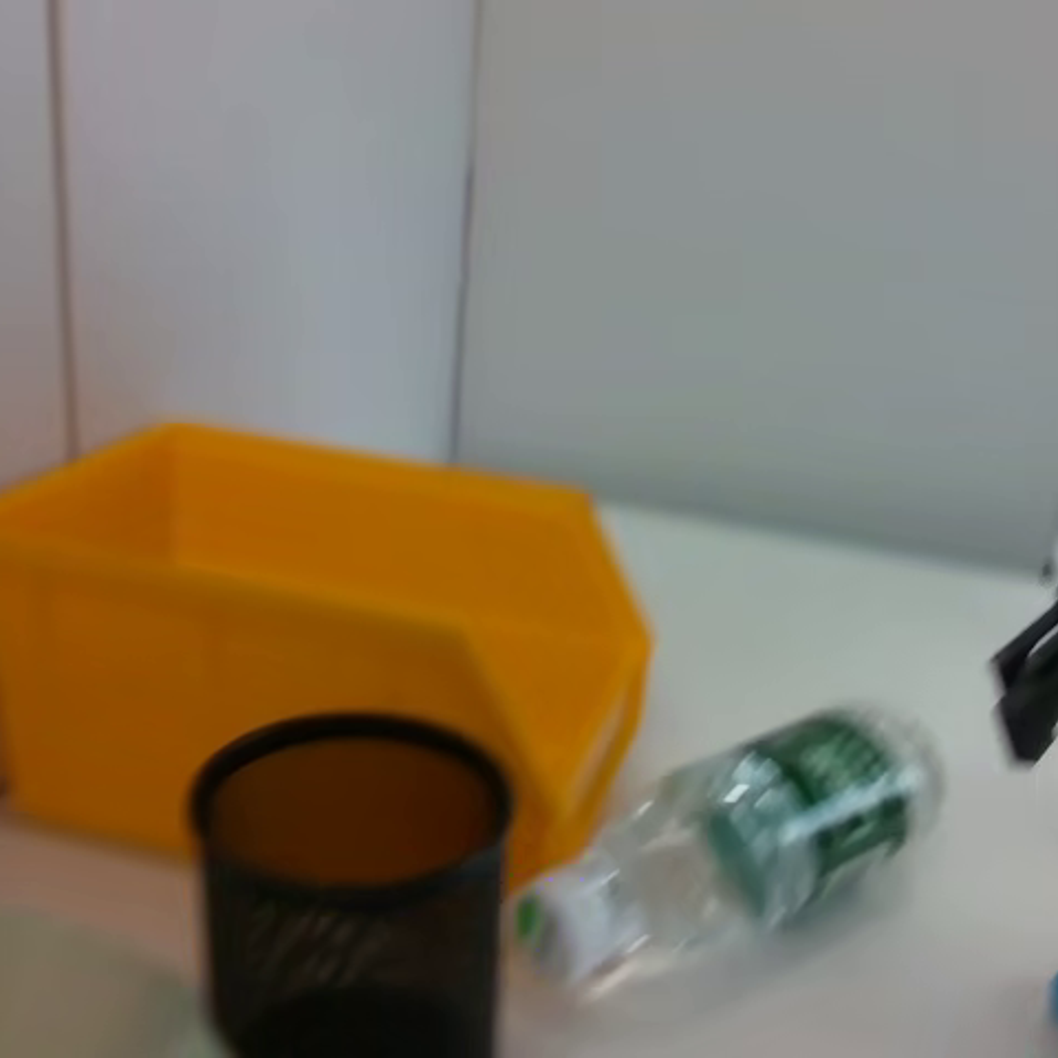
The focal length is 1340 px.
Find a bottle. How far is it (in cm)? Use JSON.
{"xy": [761, 832], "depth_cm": 43.9}
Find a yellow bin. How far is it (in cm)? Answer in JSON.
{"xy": [197, 585], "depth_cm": 42.5}
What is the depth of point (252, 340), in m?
0.631
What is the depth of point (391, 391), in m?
0.809
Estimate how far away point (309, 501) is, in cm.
55.5
